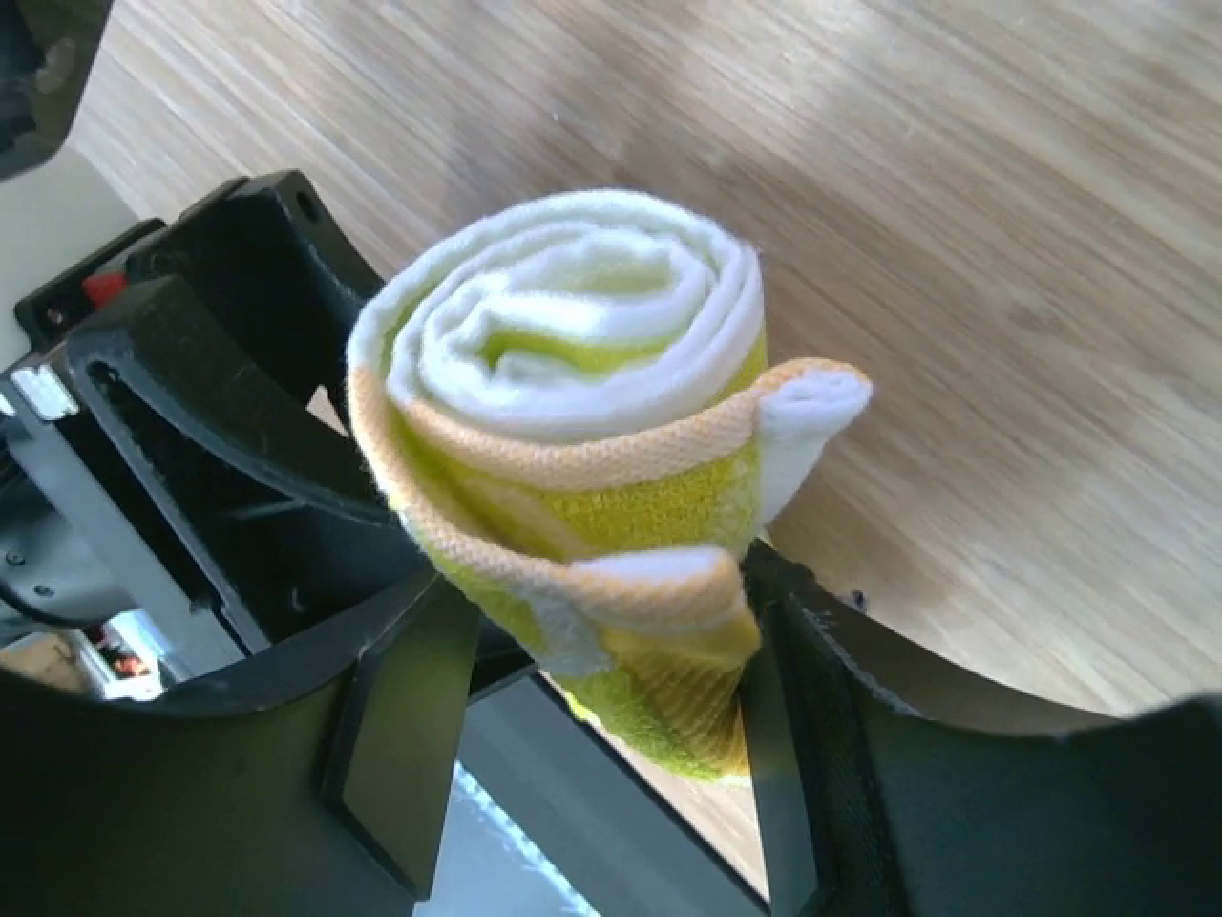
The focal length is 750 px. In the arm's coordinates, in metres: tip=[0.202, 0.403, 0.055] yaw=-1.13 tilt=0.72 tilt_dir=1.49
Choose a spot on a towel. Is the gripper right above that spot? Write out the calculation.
Towel: at (579, 428)
Going straight down, the gripper lands at: (716, 455)
Gap right in the picture ≈ 0.019 m, ignoring height (the point only appears left of the landing spot because of the viewpoint)
Gap up in the picture ≈ 0.045 m
Picture right, in the arm's axes = (cos(yaw), sin(yaw)) = (cos(-1.13), sin(-1.13)) = (0.427, -0.904)
Picture up, in the arm's axes = (-sin(yaw), cos(yaw)) = (0.904, 0.427)
Move = gap right · picture right + gap up · picture up = 0.019 · (0.427, -0.904) + 0.045 · (0.904, 0.427) = (0.049, 0.002) m
New position = tip + move = (0.202, 0.403) + (0.049, 0.002) = (0.251, 0.405) m
Distance to move = √(0.049² + 0.002²) = 0.049 m
Lined up (within 0.02 m)? 0.049 ≥ 0.02, so no
